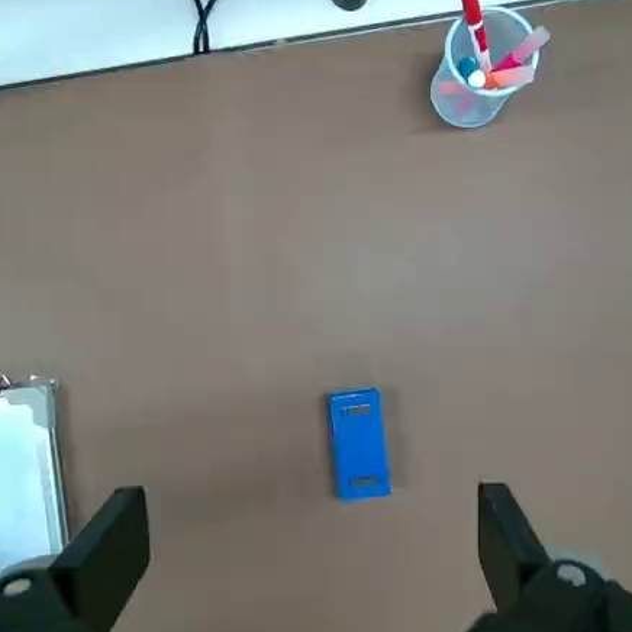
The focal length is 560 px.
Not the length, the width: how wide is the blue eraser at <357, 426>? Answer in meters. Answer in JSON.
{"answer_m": 0.053}
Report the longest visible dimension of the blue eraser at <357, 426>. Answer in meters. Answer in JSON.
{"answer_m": 0.110}
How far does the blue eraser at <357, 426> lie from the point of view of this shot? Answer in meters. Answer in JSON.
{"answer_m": 0.569}
